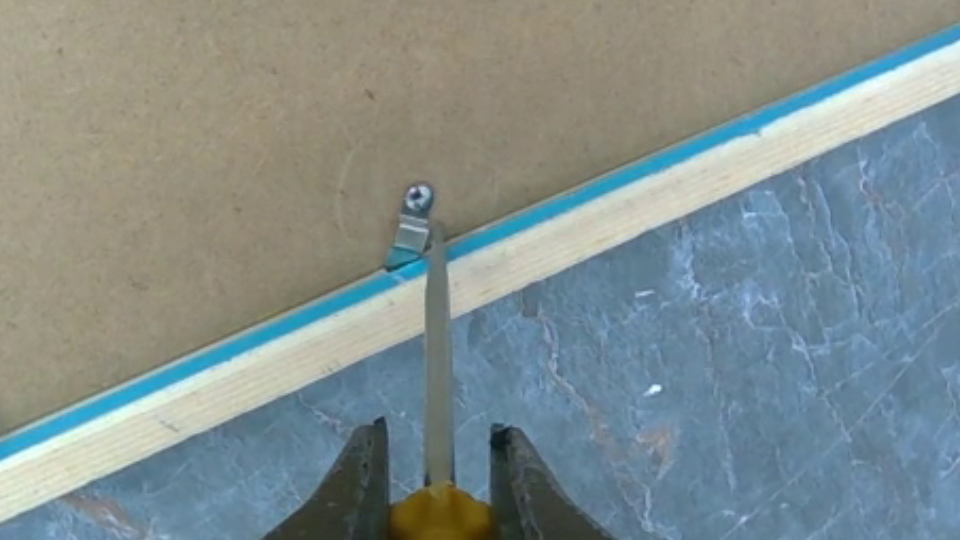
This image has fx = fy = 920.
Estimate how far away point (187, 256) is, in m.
0.201
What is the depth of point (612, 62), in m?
0.216
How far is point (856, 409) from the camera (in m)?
0.311
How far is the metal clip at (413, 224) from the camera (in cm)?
21.6
